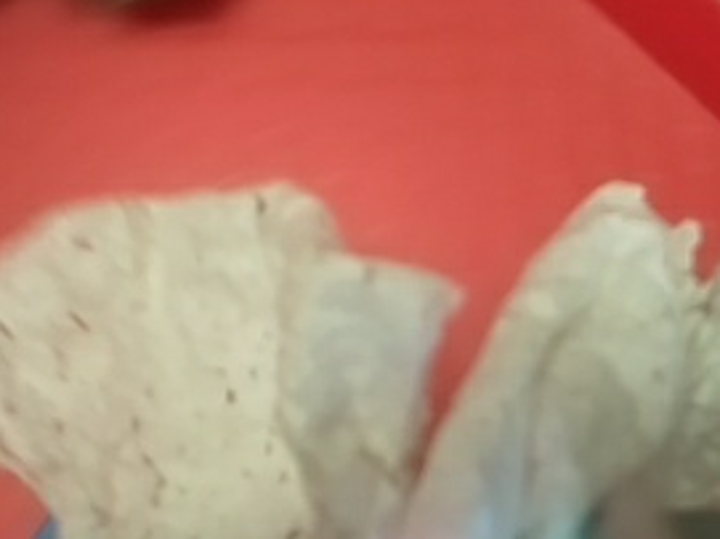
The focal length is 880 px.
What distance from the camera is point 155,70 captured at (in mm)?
149

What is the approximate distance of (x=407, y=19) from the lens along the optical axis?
0.488ft

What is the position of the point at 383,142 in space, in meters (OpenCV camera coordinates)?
(0.004, -0.021, 0.146)

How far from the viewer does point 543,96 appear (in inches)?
5.74

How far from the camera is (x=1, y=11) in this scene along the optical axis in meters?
0.151

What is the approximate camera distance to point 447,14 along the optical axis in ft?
0.487

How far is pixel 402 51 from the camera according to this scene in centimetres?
14.8

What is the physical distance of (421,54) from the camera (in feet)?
0.485

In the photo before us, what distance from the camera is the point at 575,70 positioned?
0.146 m

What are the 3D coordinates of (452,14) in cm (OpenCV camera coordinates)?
(1.5, -4.3, 14.9)

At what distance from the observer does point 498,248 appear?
0.462ft

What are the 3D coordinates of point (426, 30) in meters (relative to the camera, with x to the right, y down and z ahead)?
(0.011, -0.040, 0.148)
